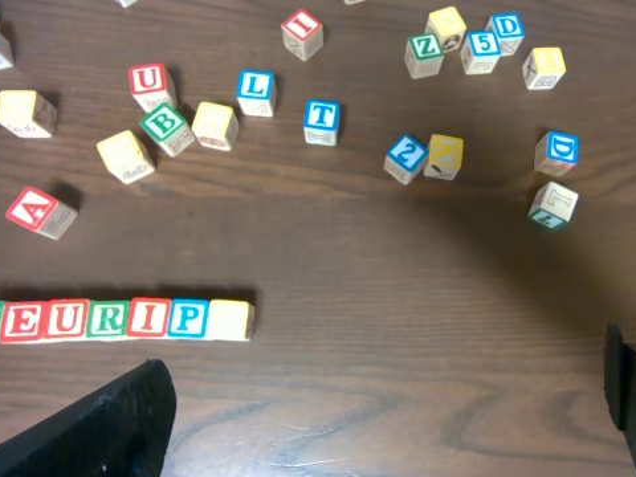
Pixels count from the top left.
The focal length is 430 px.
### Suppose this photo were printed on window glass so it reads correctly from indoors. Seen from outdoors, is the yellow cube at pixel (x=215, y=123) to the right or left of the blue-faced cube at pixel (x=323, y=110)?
right

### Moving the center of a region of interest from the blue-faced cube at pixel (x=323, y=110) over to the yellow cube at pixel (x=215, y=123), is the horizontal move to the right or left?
left

